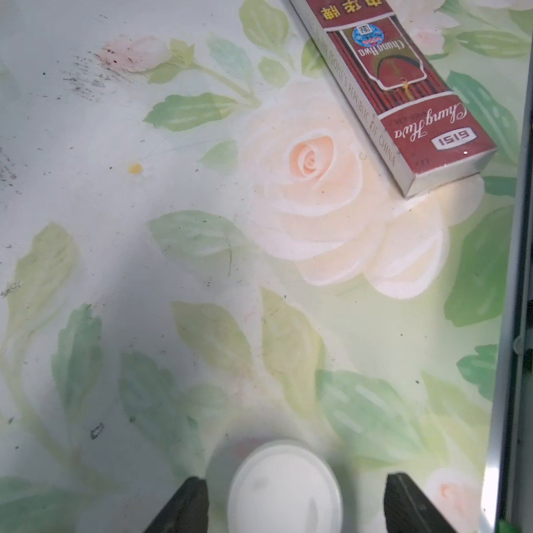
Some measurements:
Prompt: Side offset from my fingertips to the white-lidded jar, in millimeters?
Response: 3 mm left.

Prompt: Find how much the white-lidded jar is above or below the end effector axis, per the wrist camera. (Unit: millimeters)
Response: 1 mm down.

